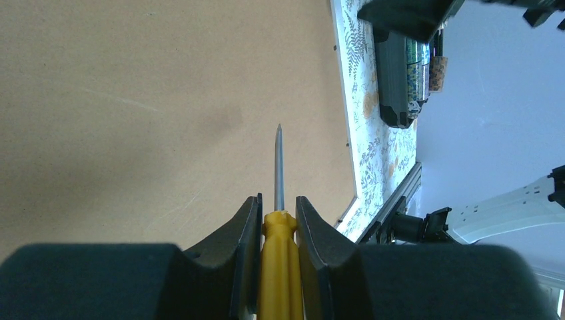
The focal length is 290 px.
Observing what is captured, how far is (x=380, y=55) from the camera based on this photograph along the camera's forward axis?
1.599 feet

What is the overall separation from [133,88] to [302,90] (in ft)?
0.562

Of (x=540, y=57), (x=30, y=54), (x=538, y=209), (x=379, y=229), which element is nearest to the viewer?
(x=30, y=54)

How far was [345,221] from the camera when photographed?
47.4 cm

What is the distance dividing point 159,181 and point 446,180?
3.040ft

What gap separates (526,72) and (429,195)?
1.411 feet

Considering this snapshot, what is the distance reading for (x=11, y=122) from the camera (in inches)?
4.73

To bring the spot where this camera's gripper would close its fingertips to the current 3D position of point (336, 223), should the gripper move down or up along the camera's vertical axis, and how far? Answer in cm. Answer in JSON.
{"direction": "down", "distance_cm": 7.6}

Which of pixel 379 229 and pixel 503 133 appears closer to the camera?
pixel 379 229

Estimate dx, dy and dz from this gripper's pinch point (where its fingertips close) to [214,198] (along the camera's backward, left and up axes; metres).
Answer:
(-0.065, 0.050, -0.008)

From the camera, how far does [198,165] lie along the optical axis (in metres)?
0.200

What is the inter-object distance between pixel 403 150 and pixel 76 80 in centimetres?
71.1

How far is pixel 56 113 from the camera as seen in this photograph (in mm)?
132

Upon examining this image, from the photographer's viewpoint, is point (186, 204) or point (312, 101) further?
point (312, 101)

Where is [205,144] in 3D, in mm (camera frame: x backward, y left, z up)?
(-202, 55, 13)

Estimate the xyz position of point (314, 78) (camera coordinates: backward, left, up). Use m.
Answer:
(-0.308, -0.033, 0.091)

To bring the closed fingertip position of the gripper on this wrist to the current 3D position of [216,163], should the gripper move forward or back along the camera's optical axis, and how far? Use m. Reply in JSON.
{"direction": "forward", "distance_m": 0.063}

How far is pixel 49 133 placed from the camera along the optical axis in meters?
0.131

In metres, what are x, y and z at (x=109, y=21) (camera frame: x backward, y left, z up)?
(-0.145, 0.089, 0.072)

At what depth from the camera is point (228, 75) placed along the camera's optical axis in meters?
0.213

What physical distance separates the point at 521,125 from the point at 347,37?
2.033 feet

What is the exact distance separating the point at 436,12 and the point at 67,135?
0.322 meters

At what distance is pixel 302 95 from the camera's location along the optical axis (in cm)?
29.3

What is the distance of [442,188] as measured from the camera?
0.909 m

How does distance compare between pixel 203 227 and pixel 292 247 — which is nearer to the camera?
pixel 292 247

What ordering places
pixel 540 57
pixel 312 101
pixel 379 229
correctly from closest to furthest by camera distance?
pixel 312 101, pixel 379 229, pixel 540 57

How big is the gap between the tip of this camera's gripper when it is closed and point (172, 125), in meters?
0.086
